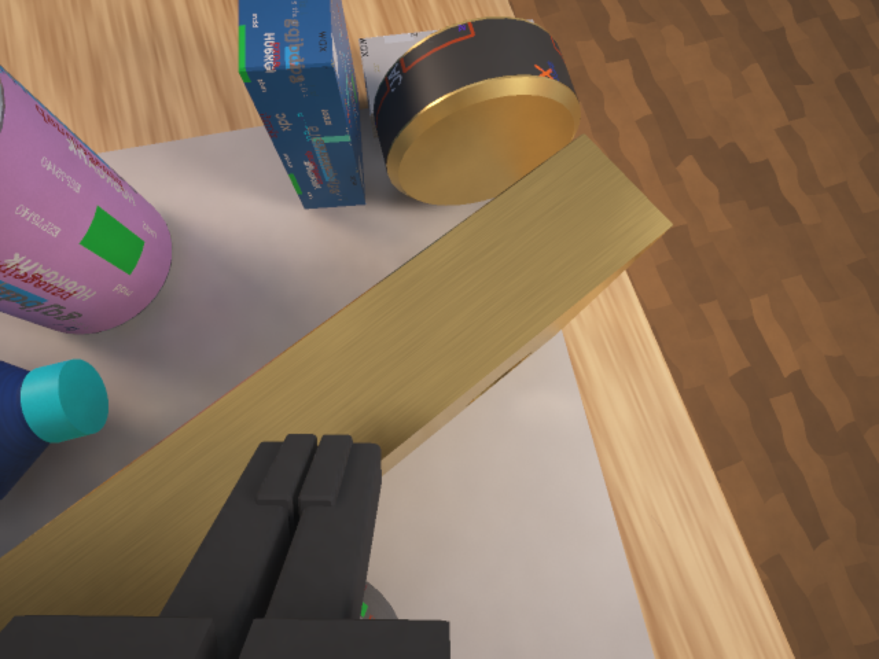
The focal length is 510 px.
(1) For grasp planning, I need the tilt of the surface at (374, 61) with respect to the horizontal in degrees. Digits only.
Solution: 0
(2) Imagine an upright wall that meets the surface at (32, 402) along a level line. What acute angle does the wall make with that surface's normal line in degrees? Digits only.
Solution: 7
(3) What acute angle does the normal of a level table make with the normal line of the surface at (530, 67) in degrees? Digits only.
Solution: 20
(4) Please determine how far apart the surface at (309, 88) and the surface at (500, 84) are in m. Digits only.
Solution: 0.066
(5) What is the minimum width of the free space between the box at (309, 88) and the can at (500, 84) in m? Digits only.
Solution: 0.009
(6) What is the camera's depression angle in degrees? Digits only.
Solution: 76
